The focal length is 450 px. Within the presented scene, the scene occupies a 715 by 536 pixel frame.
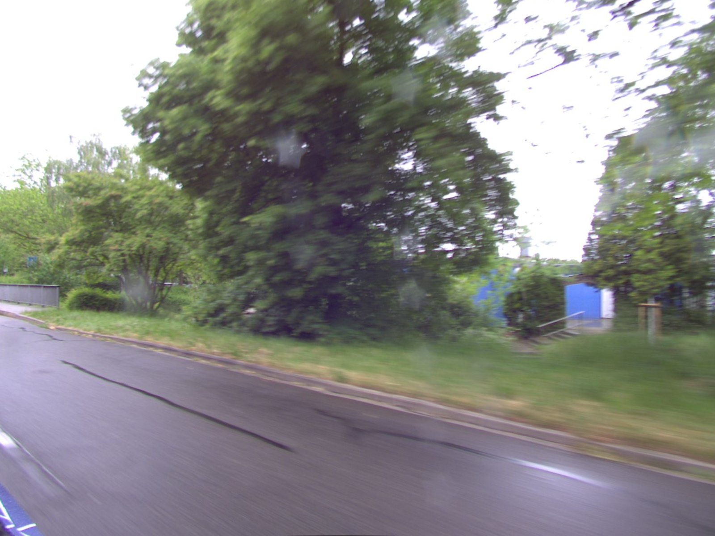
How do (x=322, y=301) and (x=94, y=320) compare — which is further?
(x=94, y=320)

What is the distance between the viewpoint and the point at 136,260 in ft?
55.3

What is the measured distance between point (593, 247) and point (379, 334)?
18.2 meters

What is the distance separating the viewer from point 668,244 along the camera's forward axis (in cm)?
1982

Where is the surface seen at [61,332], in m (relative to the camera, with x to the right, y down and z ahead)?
(-8.26, 1.77, 12.21)

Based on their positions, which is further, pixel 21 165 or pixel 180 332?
pixel 21 165

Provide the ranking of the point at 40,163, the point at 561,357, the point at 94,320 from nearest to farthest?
the point at 94,320 → the point at 561,357 → the point at 40,163

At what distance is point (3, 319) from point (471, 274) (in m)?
17.2

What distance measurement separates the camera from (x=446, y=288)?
12.1 metres

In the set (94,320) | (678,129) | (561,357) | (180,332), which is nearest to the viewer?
(678,129)

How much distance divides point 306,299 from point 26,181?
42334 mm

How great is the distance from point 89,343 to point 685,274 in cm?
2253

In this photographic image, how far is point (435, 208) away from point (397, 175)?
7186 millimetres

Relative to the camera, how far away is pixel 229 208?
502 inches

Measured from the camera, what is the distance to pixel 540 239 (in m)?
23.2

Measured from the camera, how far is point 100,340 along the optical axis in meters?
11.0

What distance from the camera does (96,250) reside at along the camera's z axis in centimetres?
1550

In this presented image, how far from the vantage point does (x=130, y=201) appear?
50.8ft

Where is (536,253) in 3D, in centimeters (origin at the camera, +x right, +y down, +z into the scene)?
(826, -64, 2088)

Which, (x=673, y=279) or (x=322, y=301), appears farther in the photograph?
(x=673, y=279)

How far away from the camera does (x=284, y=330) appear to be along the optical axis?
32.1ft

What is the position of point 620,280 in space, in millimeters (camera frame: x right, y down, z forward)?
(12477, 591, 21524)

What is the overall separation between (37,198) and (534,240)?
42014 mm
